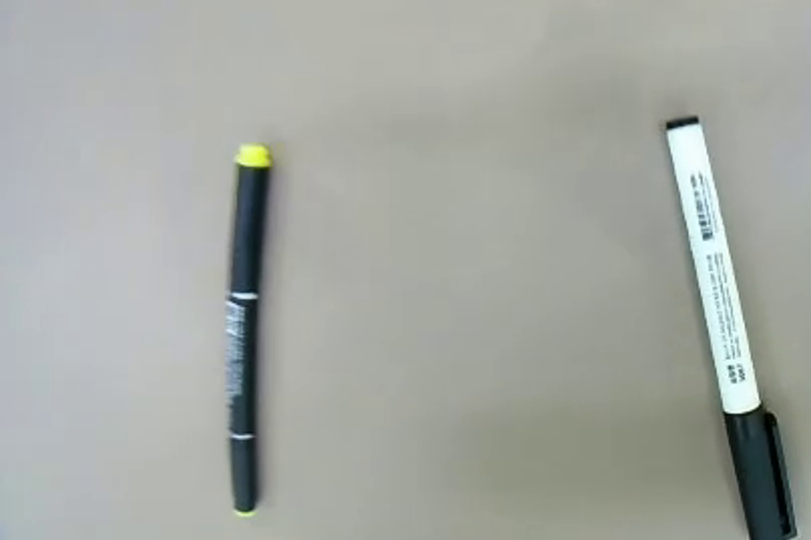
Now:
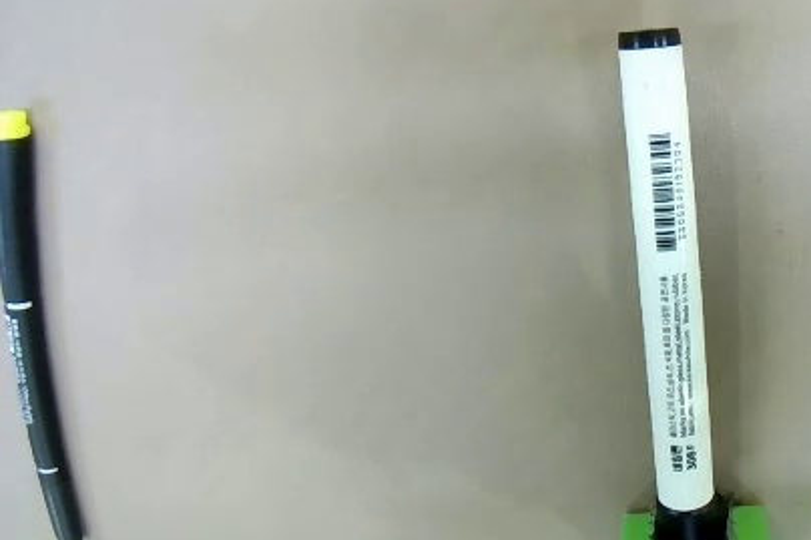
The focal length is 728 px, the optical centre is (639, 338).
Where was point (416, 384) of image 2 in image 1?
[571, 341]
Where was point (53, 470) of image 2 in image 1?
[246, 436]
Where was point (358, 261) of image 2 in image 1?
[536, 259]
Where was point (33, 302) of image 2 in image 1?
[256, 295]
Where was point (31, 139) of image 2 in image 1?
[269, 168]
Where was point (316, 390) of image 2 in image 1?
[496, 351]
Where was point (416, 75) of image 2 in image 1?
[580, 141]
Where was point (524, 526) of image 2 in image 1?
[640, 443]
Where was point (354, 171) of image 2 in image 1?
[537, 200]
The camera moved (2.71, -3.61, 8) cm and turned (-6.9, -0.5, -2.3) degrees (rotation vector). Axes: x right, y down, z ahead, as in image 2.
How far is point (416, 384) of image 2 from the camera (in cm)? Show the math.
Same point in image 1: (571, 341)
Lens distortion: small
With the camera's turn undone = (571, 341) rotated by (6.9, 0.5, 2.3) degrees = (579, 250)
Disparity in x = 579 − 416 = 163 px
Pixels from centre = 579 − 639 = -60 px
Depth = (focal length × move right − pixels from centre × move ahead) ÷ disparity = (728 × 2.71 − (-60) × 8) ÷ 163 = (1972.88 − (-480)) ÷ 163 = 2452.88 ÷ 163 = 15.0 cm
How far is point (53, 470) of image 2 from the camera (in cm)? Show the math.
Same point in image 1: (246, 436)
Lens distortion: too large to triangulate
Estimated depth ≈ 15.6 cm
